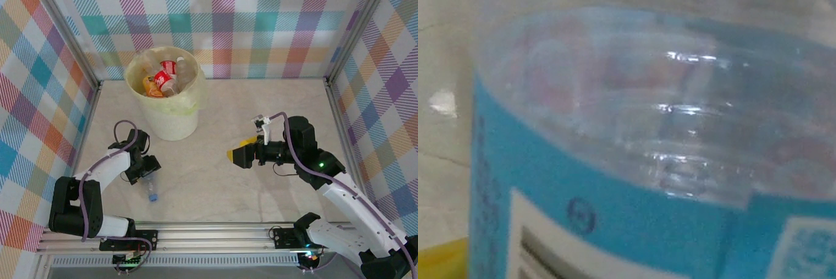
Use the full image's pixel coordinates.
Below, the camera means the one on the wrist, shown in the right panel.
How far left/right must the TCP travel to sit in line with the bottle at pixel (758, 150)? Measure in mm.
right 15
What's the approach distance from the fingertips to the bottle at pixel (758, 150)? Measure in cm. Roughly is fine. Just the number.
2
